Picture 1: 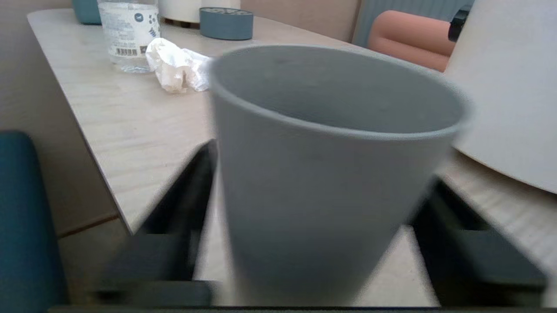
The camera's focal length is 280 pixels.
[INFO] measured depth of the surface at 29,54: 72.6 centimetres
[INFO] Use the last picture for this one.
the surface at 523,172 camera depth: 24.7 centimetres
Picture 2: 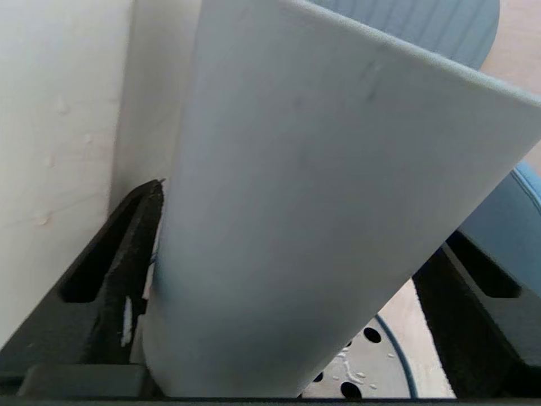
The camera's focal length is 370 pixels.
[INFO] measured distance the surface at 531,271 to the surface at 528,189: 15.6 centimetres
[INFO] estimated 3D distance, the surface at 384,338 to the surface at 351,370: 3.0 centimetres
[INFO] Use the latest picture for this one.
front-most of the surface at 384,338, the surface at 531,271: the surface at 384,338
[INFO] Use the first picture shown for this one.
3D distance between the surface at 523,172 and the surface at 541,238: 6.0 centimetres
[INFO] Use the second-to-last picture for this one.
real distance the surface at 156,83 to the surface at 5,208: 43.1 centimetres
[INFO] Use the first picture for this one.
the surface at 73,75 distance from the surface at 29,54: 52.0 centimetres
